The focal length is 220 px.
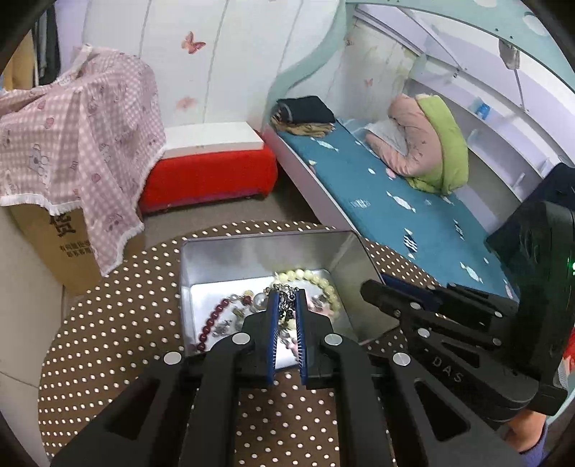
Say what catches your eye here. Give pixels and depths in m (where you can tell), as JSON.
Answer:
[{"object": "metal tin", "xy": [252, 252], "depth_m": 0.172}, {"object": "silver chain", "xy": [284, 289]}]

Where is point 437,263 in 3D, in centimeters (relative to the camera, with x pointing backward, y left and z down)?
(-75.3, -60.5, 9.1)

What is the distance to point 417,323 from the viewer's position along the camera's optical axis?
0.11 metres

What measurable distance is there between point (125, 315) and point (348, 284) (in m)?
0.21

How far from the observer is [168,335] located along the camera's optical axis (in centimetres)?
15.4

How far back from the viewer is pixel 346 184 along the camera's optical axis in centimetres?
92.7

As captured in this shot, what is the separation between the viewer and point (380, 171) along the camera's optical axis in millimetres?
1128

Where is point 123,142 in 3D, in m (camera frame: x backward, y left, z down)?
(-0.527, 0.544, -0.322)

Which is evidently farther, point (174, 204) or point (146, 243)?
point (174, 204)

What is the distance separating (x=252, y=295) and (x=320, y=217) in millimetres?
801

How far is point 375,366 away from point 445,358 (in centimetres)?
4.1

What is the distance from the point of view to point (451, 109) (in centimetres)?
106.5

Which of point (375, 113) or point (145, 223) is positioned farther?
point (375, 113)

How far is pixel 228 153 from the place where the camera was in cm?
101.7

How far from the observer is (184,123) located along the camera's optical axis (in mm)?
1060

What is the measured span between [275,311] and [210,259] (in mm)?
87

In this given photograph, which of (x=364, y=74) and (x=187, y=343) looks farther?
(x=364, y=74)

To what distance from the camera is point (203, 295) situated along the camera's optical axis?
0.18 m
